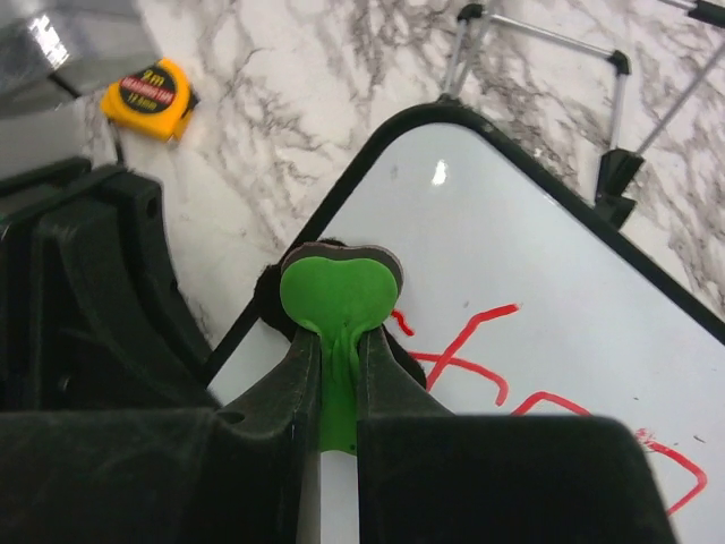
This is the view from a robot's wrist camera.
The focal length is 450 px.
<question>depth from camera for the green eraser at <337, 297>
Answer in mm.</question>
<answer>The green eraser at <337, 297> sits about 126 mm away.</answer>
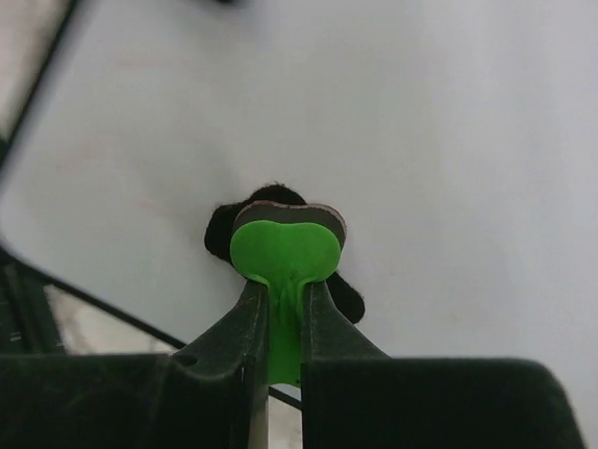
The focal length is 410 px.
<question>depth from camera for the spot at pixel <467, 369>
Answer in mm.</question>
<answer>The spot at pixel <467, 369> sits about 35 mm away.</answer>
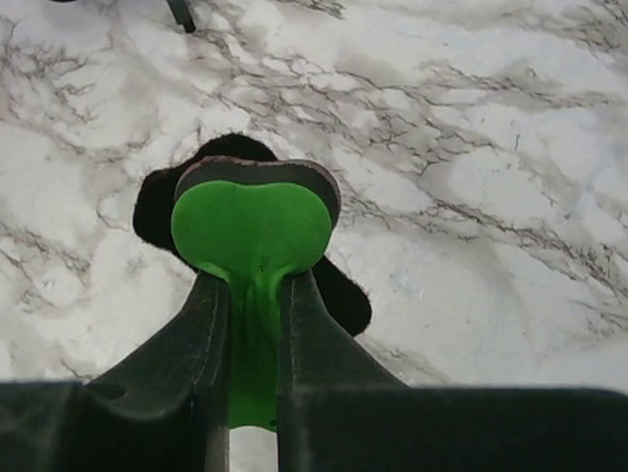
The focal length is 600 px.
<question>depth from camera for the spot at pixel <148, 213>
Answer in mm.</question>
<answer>The spot at pixel <148, 213> sits about 126 mm away.</answer>
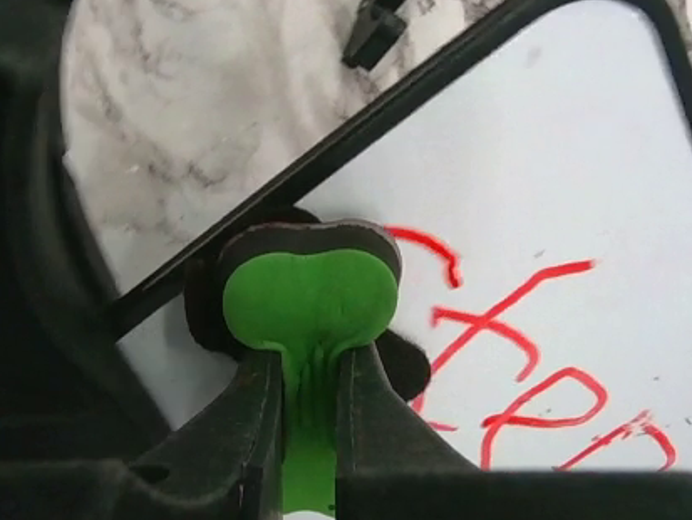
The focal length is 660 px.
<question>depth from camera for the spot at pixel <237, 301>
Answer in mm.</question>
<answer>The spot at pixel <237, 301> sits about 125 mm away.</answer>
